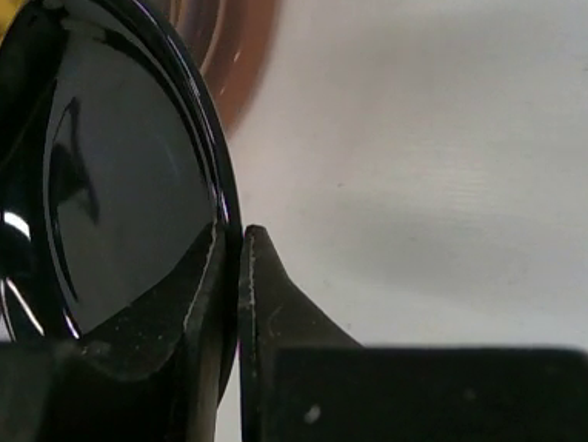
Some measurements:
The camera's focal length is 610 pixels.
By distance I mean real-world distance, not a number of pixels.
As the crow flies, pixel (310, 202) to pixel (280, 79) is 110 millimeters.
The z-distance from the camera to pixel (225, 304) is 94 millimeters.
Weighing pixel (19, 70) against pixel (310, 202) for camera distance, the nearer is pixel (19, 70).
